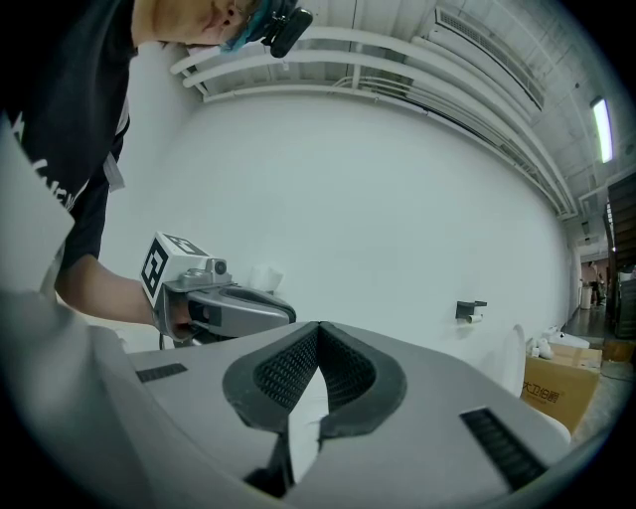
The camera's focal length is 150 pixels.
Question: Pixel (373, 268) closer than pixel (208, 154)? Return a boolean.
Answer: true

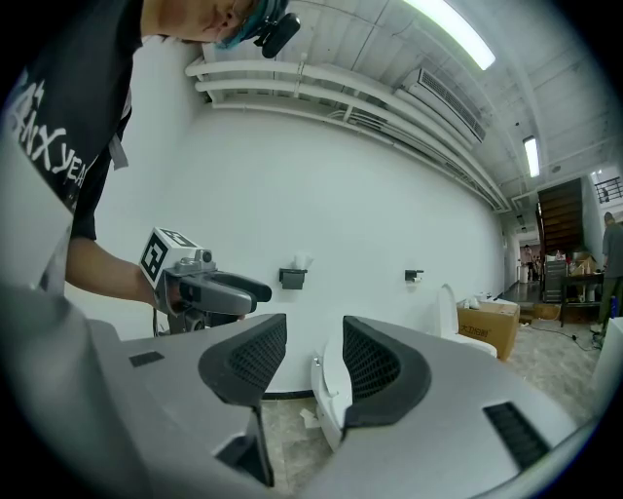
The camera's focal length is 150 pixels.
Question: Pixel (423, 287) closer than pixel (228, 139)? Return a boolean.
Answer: false

